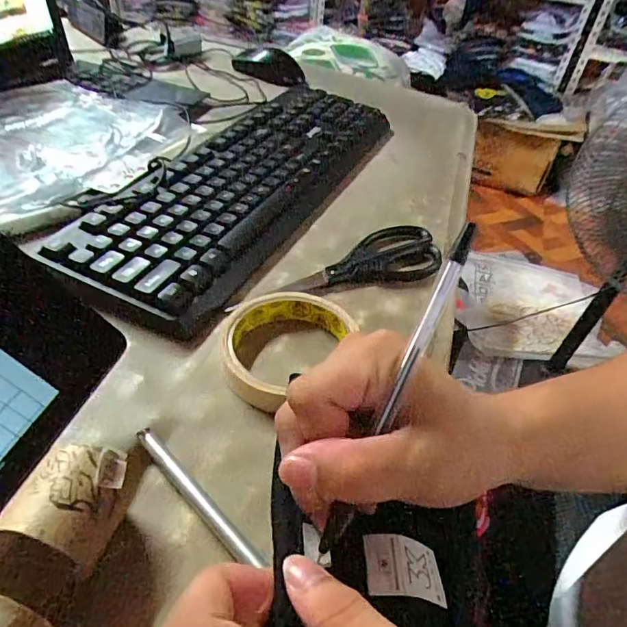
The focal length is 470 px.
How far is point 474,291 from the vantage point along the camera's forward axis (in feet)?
5.66

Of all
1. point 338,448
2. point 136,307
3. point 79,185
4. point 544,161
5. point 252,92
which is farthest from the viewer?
point 544,161

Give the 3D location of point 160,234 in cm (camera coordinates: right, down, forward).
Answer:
(-11.7, -6.1, 36.1)

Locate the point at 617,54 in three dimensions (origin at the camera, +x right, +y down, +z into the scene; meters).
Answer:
(1.466, -1.248, 2.267)

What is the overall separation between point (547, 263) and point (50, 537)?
2215mm

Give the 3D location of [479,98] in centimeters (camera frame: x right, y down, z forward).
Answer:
(75.4, -97.8, 213.7)

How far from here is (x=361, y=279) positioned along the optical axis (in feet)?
1.24

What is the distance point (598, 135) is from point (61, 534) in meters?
2.58

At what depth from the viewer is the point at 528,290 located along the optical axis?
177.8 cm

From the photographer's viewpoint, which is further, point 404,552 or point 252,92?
point 252,92

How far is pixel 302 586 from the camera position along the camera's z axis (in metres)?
0.16

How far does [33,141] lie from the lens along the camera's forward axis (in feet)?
1.38

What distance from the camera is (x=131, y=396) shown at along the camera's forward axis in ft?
0.92

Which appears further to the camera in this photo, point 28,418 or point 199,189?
point 199,189

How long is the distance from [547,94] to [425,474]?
285.2 cm

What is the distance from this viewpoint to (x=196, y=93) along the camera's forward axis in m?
0.62

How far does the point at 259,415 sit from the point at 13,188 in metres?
0.28

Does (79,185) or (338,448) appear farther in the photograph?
(79,185)

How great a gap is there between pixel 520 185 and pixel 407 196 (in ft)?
7.37

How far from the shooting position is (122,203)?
1.253ft

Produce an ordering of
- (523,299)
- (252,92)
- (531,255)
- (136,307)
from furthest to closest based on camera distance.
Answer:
1. (531,255)
2. (523,299)
3. (252,92)
4. (136,307)

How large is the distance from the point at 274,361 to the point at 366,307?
0.287 ft

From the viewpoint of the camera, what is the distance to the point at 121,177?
459 millimetres
